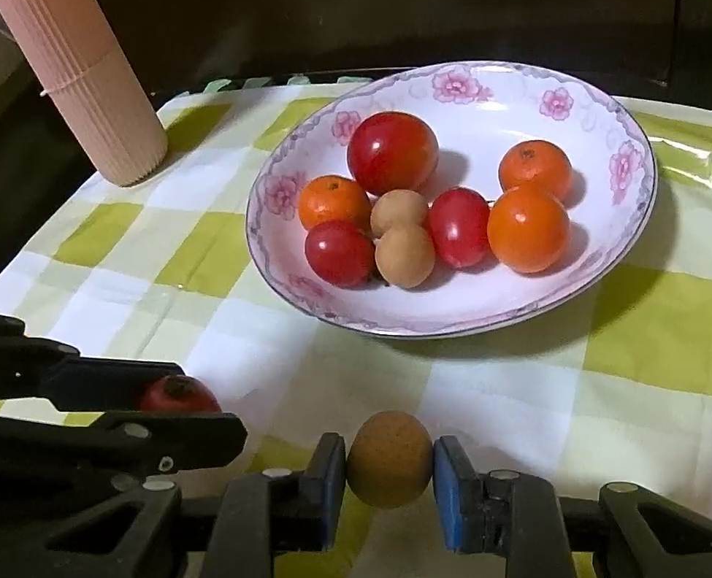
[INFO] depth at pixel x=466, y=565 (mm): 158
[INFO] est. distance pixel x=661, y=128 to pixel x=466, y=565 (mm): 232
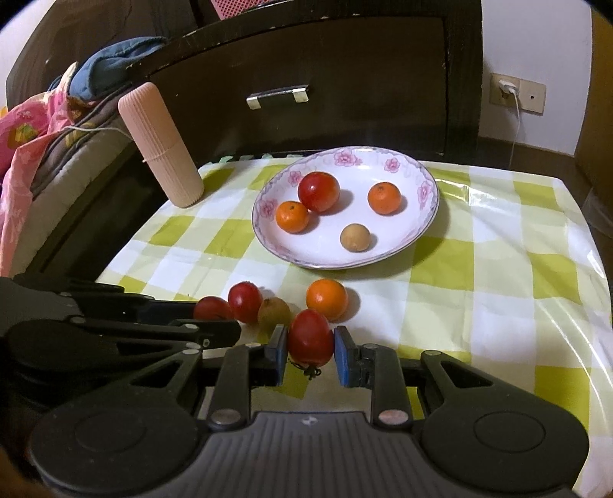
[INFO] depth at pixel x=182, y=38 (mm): 291
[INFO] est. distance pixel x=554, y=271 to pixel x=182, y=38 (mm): 541
